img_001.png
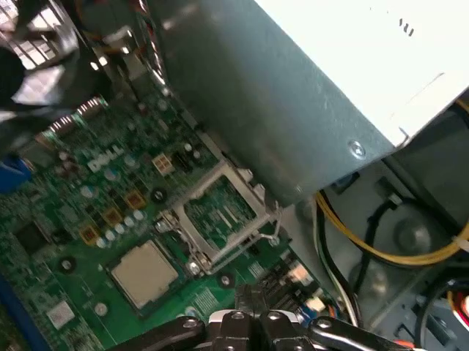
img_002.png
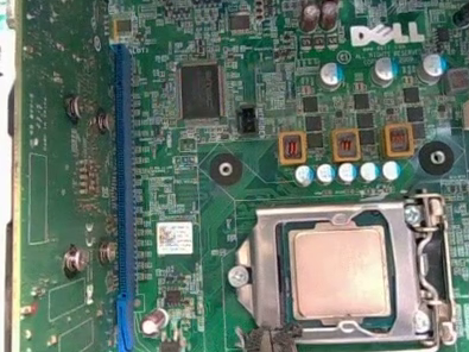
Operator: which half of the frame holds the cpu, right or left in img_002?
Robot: right
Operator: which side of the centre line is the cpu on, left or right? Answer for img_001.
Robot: left
